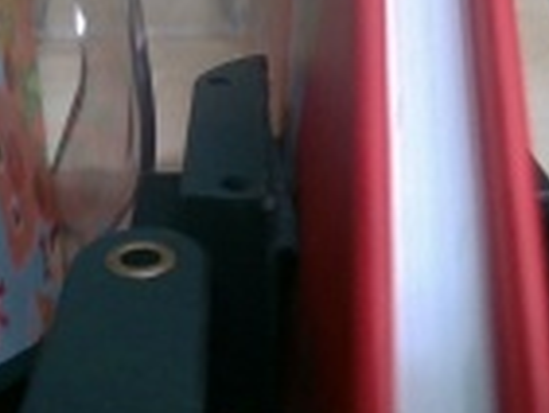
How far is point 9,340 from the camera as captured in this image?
0.673 feet

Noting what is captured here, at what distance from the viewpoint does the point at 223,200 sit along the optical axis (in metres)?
0.083

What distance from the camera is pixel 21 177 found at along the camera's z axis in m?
0.243

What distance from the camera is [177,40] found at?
13.07 inches

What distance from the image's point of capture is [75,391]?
6.1 centimetres

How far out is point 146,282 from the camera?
0.242ft

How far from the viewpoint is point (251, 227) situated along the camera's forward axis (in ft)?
0.271
